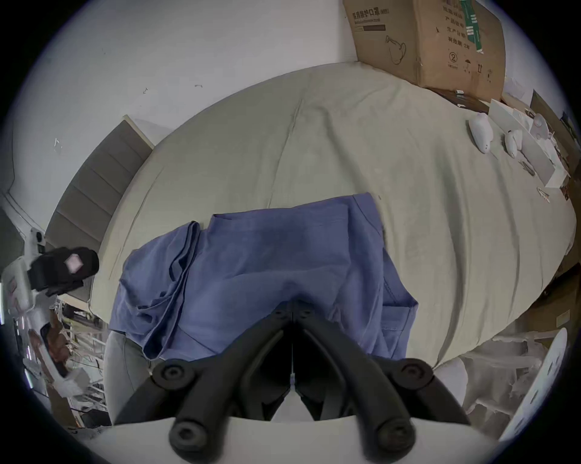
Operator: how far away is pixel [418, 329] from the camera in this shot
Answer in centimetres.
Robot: Approx. 10.7 centimetres
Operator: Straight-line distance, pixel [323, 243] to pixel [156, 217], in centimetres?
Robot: Approx. 38.5 centimetres
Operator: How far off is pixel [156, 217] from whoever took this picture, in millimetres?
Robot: Approx. 327 millimetres
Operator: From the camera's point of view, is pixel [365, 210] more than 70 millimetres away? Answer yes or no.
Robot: Yes
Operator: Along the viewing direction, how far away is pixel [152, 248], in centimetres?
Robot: Approx. 25.3 centimetres
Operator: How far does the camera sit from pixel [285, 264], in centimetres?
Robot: Approx. 16.9 centimetres
